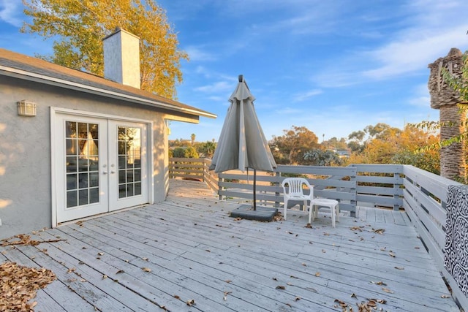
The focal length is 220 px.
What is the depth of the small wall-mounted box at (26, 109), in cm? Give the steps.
Endpoints: (17, 108), (36, 108)
True span ≈ 31.0 cm
Span in the image = 36 - 17 = 19 px
Distance = focal length × true span / span in the image = 220 × 31.0 / 19 = 358.9 cm
